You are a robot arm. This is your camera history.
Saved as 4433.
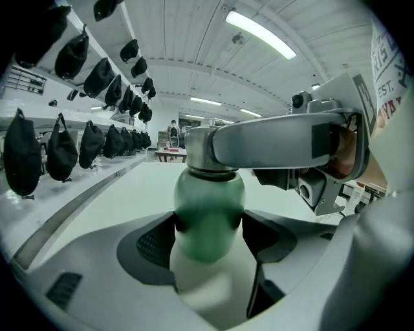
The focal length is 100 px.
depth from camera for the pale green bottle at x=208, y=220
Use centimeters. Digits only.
8.1

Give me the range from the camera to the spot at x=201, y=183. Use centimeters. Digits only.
7.9

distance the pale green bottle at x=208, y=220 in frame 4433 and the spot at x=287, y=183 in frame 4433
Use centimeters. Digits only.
11.7

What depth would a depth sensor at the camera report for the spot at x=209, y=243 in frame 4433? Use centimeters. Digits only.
8.8

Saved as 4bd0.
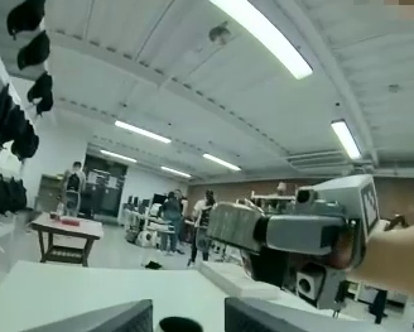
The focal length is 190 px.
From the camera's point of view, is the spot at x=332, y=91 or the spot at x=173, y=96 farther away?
spot at x=173, y=96

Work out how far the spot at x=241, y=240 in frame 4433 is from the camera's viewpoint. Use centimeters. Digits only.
12.0

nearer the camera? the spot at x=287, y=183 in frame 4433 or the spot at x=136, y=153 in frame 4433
spot at x=287, y=183 in frame 4433

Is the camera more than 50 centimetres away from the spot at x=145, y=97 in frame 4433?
yes

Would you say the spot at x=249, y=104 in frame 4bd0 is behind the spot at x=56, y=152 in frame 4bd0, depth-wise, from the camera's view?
no

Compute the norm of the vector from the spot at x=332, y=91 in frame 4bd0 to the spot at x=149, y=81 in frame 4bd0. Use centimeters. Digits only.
245.6

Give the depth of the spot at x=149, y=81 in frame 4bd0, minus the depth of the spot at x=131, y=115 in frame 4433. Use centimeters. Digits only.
173.1

